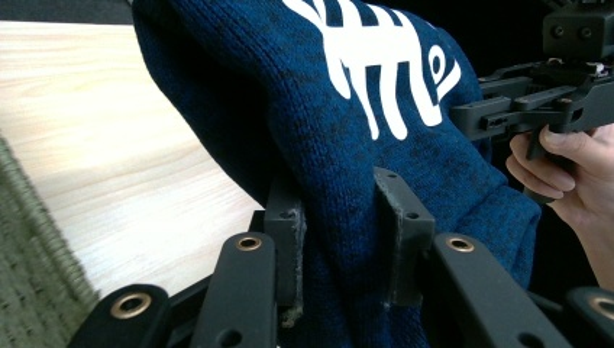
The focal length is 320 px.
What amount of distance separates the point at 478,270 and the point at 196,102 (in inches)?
3.25

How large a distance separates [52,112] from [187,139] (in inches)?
5.00

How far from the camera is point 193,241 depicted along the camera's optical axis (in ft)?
0.962

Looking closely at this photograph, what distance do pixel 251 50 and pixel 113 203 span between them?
0.870ft

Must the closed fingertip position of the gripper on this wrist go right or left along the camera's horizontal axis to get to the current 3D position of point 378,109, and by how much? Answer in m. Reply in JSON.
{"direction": "right", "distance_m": 0.022}

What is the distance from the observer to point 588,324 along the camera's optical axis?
52mm

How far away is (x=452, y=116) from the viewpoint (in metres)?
0.208

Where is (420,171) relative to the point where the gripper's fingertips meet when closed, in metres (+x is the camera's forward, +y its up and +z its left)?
(0.040, 0.009, -0.046)

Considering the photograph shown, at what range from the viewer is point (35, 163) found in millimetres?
268

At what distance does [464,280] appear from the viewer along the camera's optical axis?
58 mm

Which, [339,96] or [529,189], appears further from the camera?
[529,189]

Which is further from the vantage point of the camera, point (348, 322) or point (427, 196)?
point (427, 196)

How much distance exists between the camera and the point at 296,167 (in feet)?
0.273

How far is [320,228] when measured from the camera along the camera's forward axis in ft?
0.281

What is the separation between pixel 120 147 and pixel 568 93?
1.232 ft

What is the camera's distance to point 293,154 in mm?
82

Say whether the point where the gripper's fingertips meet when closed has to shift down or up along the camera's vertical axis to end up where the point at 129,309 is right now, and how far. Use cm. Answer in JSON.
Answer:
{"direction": "down", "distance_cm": 1.8}

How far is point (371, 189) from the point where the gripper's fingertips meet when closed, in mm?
25

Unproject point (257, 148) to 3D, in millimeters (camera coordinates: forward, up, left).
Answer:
(100, 8, 16)

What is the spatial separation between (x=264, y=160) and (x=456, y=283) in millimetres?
67

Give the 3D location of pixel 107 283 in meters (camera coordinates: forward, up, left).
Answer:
(0.239, -0.084, 0.153)

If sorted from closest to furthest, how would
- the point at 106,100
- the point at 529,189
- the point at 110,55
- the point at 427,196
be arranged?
the point at 427,196
the point at 529,189
the point at 106,100
the point at 110,55

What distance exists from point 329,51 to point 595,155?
0.227 m

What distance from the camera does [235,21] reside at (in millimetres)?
74

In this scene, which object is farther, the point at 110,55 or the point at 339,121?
the point at 110,55

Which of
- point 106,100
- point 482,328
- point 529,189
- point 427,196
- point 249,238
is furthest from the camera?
point 106,100

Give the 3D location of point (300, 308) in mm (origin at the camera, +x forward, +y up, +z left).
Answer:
(84, -36, 2)
